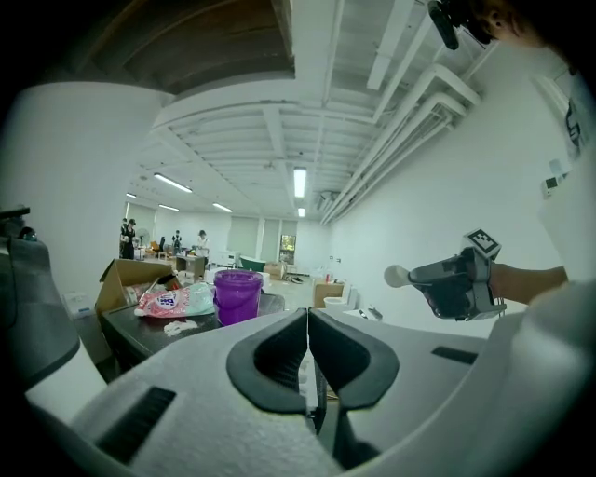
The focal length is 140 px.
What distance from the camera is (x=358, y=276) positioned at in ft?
8.72

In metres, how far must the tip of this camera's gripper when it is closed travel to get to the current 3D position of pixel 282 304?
0.59

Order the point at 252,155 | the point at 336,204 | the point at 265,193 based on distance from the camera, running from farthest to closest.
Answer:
the point at 265,193 → the point at 336,204 → the point at 252,155

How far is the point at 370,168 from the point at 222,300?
2.22 m

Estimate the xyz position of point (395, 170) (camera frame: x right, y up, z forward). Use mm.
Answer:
(1328, 983, 1712)

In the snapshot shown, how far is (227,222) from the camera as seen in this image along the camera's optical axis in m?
4.70

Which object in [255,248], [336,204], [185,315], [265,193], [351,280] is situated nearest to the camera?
[185,315]

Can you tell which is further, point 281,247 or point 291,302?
point 281,247

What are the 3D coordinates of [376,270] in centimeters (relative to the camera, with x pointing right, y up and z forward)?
(116.1, -50.3, 206.0)

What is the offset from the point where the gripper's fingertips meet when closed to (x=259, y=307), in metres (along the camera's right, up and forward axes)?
(-0.195, -0.242, 0.444)

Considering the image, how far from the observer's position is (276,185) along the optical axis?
136.94 inches

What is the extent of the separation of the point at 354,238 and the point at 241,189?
3371mm

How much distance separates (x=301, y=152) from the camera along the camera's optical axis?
2062 mm

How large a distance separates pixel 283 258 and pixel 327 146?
3.96 meters

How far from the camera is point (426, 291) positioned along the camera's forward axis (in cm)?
20.2

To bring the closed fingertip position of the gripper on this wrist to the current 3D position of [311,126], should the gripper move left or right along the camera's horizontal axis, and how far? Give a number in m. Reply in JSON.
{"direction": "right", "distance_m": 0.095}

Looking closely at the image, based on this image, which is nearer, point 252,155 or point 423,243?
point 423,243

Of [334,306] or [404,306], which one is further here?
[334,306]

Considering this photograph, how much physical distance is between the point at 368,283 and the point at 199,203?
543.7 cm

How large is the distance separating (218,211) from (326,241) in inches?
160.80

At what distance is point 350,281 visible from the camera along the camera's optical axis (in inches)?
119.77

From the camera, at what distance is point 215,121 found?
1340mm

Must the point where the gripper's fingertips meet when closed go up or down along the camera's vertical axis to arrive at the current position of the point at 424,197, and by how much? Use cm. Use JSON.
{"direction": "up", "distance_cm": 49.7}

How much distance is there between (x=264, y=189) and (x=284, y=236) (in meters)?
1.85

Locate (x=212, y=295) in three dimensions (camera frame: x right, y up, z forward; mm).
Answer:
(-350, -221, 471)

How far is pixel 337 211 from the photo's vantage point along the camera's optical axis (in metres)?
3.96

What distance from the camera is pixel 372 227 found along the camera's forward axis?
2.35m
